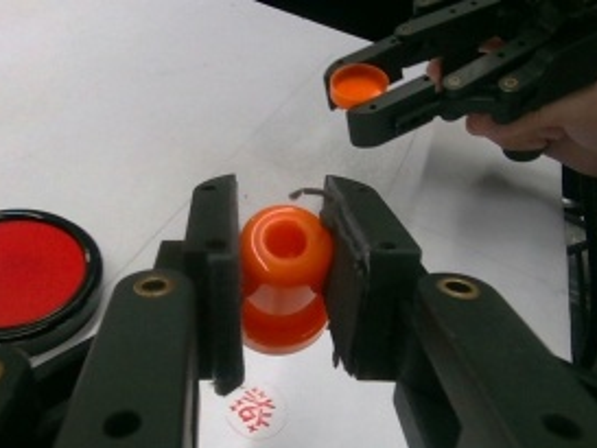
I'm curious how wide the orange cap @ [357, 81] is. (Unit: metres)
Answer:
0.027 m.
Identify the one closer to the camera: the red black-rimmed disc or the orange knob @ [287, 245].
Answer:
The orange knob.
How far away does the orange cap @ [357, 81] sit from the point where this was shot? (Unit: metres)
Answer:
0.227 m.
